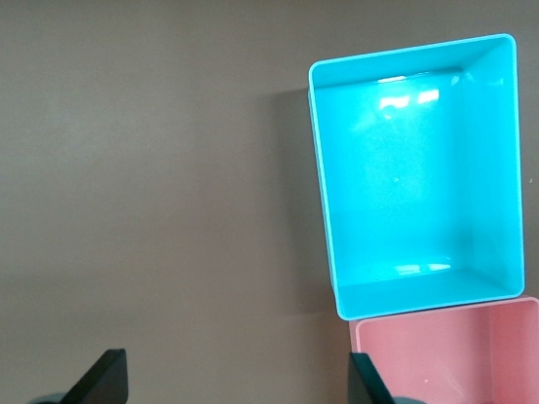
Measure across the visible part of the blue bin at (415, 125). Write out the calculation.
Physical size ≈ 31.9 cm
Edges: (409, 48), (441, 306)
Apparent size = √((441 − 409)² + (306 − 48)²) = 260 px
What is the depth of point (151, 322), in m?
0.594
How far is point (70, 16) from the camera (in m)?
0.521
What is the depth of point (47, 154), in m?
0.553
